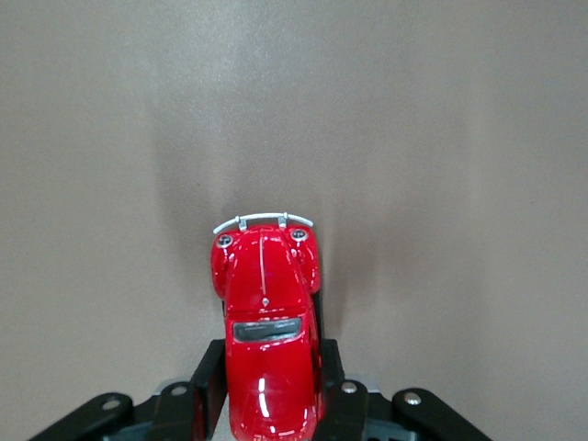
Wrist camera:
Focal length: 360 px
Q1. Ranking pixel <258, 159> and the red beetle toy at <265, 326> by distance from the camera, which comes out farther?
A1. pixel <258, 159>

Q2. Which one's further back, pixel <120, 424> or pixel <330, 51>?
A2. pixel <330, 51>

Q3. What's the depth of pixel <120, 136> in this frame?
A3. 15.6 cm

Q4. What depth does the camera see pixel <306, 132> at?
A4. 15.8 cm

